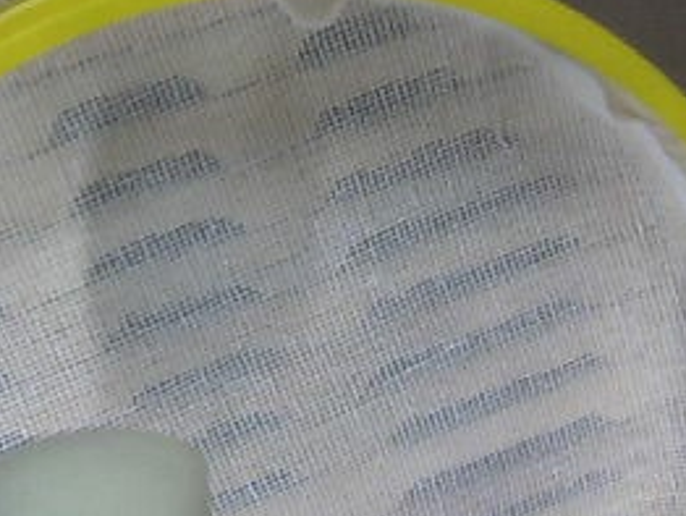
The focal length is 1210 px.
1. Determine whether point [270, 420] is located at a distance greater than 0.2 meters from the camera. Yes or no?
Yes
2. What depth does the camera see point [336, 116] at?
About 0.239 meters
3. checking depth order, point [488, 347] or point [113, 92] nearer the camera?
Point [113, 92]
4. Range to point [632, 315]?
About 0.273 meters
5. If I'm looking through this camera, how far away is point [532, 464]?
About 0.277 meters
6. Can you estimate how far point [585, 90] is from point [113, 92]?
About 0.094 meters
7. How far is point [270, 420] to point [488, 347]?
About 0.049 meters
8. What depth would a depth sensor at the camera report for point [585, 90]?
About 0.248 meters
